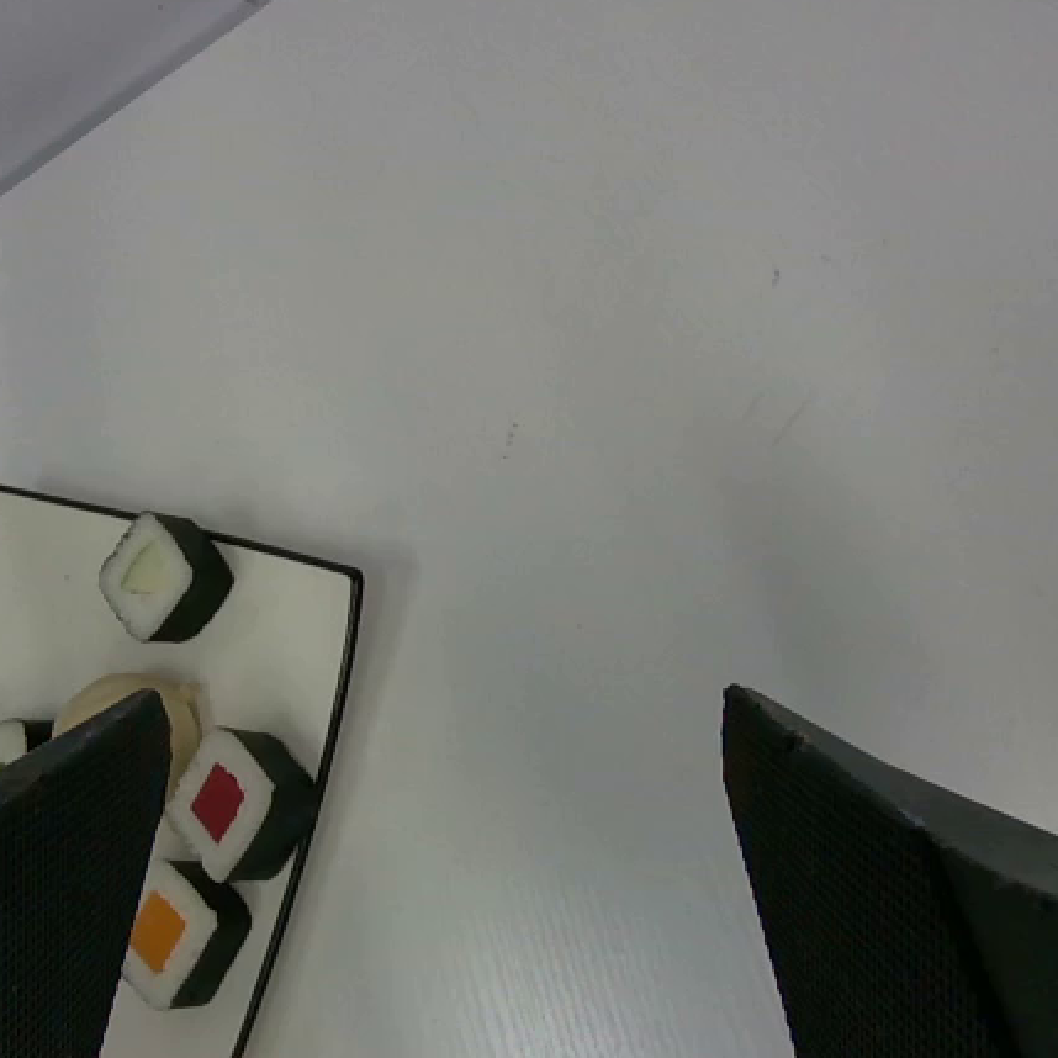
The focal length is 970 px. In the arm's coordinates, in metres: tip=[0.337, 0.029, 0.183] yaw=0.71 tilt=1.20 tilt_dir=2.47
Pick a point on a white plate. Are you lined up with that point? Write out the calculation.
White plate: pixel (38, 635)
Where the gripper would land if it went straight down: (686, 788)
Offset right in the image ≈ -0.277 m
Offset up in the image ≈ 0.077 m
Image right, in the arm's axes = (cos(yaw), sin(yaw)) = (cos(0.71), sin(0.71)) = (0.758, 0.652)
Image up, in the arm's axes = (-sin(yaw), cos(yaw)) = (-0.652, 0.758)
Move = offset right × image right + offset up × image up = -0.277 × (0.758, 0.652) + 0.077 × (-0.652, 0.758) = (-0.260, -0.122) m
Goal = tip + move = (0.337, 0.029) + (-0.260, -0.122) = (0.077, -0.093) m
Length of the move = √((-0.260)² + (-0.122)²) = 0.287 m
Lined up (within 0.02 m)? 0.287 ≥ 0.02, so no
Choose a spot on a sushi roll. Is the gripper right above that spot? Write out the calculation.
Sushi roll: pixel (164, 575)
Where the gripper would land if it went straight down: (686, 788)
Offset right in the image ≈ -0.184 m
Offset up in the image ≈ 0.084 m
Image right, in the arm's axes = (cos(yaw), sin(yaw)) = (cos(0.71), sin(0.71)) = (0.758, 0.652)
Image up, in the arm's axes = (-sin(yaw), cos(yaw)) = (-0.652, 0.758)
Move = offset right × image right + offset up × image up = -0.184 × (0.758, 0.652) + 0.084 × (-0.652, 0.758) = (-0.194, -0.056) m
Goal = tip + move = (0.337, 0.029) + (-0.194, -0.056) = (0.143, -0.027) m
Length of the move = √((-0.194)² + (-0.056)²) = 0.202 m
Lined up (within 0.02 m)? 0.202 ≥ 0.02, so no
